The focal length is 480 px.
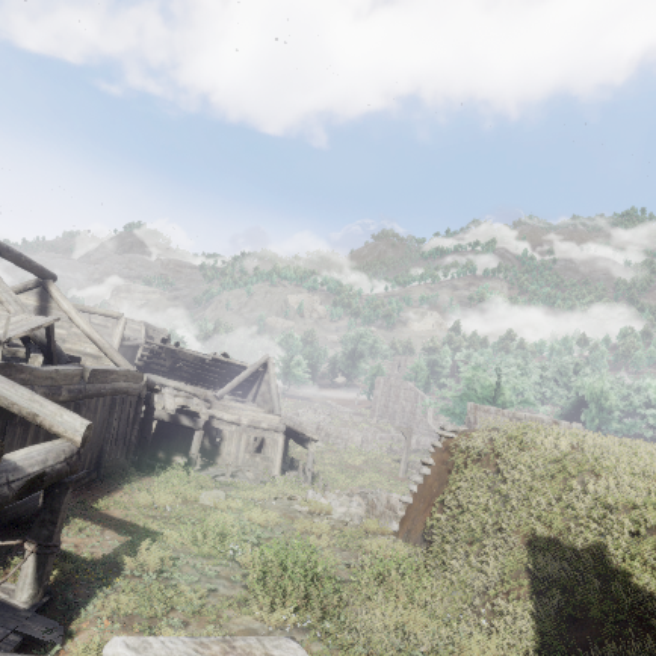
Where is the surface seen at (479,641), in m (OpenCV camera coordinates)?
(2.20, 4.71, 7.74)

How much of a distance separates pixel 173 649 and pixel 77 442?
6.88 meters

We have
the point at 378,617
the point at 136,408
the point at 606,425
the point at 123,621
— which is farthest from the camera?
the point at 606,425

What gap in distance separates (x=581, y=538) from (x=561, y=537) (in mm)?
346

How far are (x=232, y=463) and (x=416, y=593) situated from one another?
15.7 meters

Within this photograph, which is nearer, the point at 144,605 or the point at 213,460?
the point at 144,605

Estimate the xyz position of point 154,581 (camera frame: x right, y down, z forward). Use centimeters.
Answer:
(-301, 435, 811)

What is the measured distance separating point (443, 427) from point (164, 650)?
41.1 feet

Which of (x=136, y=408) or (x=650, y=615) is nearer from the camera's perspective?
(x=650, y=615)

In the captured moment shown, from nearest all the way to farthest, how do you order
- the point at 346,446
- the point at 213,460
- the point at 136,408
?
the point at 136,408
the point at 213,460
the point at 346,446

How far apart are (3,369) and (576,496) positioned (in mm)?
11082

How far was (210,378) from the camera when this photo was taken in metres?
32.0

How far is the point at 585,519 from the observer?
9.36 meters

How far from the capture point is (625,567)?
8460 millimetres

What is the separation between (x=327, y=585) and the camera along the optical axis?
8.55 m

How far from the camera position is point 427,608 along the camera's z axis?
27.9ft

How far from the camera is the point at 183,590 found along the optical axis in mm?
8109

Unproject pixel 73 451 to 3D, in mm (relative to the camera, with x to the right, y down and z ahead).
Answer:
(-3997, 1938, 7168)

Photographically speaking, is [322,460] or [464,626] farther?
[322,460]

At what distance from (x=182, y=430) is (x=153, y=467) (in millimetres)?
3001

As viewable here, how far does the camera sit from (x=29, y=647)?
6.08 m

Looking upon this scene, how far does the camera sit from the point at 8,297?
1190cm

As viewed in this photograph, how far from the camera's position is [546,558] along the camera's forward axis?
9060 mm
